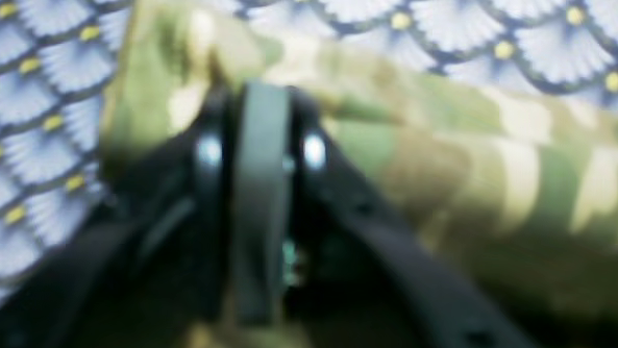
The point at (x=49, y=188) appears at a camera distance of 8.4 in.
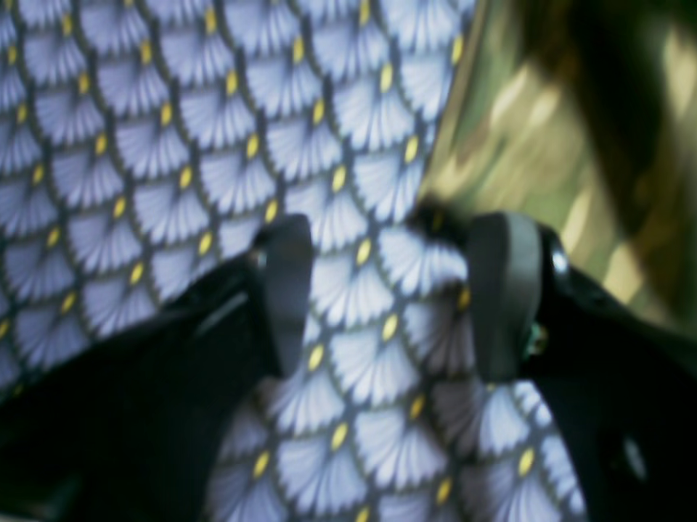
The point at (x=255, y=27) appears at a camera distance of 6.4 in.
